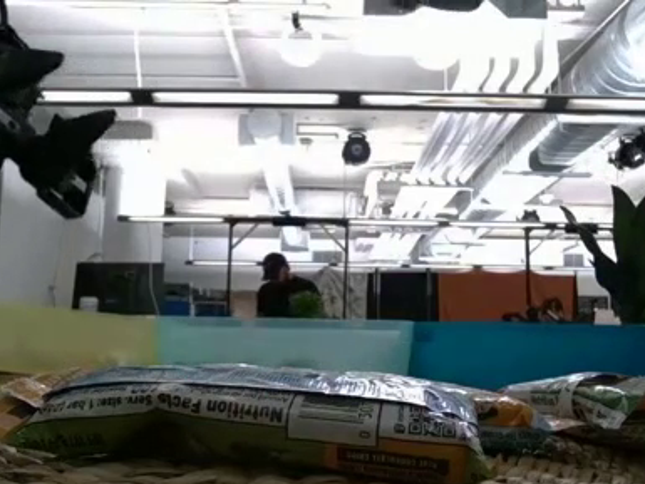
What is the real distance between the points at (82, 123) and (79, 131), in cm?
0.7
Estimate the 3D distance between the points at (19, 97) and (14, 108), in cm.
1.2
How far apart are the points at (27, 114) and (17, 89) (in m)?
0.03
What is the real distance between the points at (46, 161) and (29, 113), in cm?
8.5
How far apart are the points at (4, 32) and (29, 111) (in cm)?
5.8
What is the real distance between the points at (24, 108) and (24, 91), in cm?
1.6
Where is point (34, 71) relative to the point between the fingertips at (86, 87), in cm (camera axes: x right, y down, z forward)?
-2.2, -0.1, -2.3
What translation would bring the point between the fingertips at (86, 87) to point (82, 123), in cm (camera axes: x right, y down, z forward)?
-1.5, 1.3, 2.9
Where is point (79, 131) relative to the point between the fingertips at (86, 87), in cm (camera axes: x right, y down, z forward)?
-1.6, 2.0, 2.6
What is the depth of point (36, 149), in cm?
40.5
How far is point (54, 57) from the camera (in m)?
0.33
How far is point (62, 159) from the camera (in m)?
0.39
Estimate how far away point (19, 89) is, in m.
0.42
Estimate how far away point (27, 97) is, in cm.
43.6
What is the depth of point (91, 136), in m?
0.38
